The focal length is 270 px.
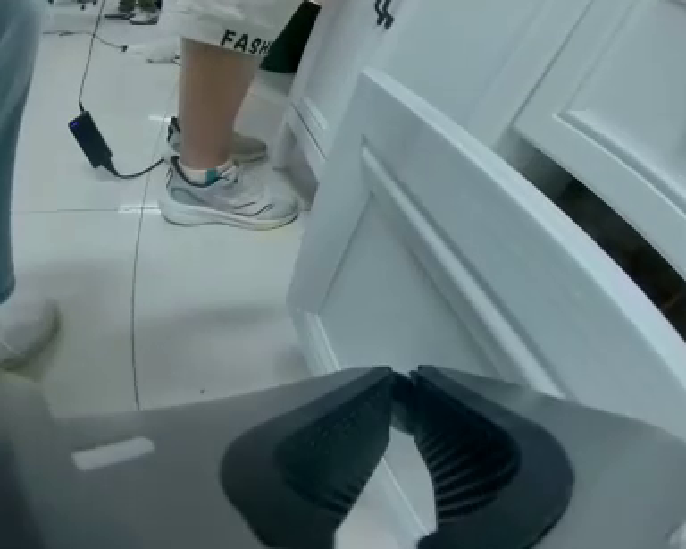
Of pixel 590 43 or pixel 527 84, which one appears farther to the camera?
pixel 527 84

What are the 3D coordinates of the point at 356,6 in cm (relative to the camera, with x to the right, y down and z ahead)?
(-0.2, -47.3, 34.8)

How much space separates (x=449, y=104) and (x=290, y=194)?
506mm

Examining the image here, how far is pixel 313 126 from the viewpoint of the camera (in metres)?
0.495

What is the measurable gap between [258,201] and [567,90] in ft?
1.902

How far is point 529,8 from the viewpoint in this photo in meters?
0.130

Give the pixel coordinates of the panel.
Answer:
[545,299]

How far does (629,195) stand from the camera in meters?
0.107

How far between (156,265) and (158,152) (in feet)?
1.282

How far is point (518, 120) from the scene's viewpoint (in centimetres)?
16.9

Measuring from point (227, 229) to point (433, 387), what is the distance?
1.866ft

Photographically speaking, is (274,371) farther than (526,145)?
Yes

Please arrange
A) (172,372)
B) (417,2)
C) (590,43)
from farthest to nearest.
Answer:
(172,372) → (417,2) → (590,43)

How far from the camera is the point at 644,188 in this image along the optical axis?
0.098 metres

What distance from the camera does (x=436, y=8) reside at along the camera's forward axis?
218 millimetres

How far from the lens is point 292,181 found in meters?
0.708

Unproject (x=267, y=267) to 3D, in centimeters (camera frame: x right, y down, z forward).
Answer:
(-15.0, -1.2, 54.3)

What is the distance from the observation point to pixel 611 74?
0.316ft
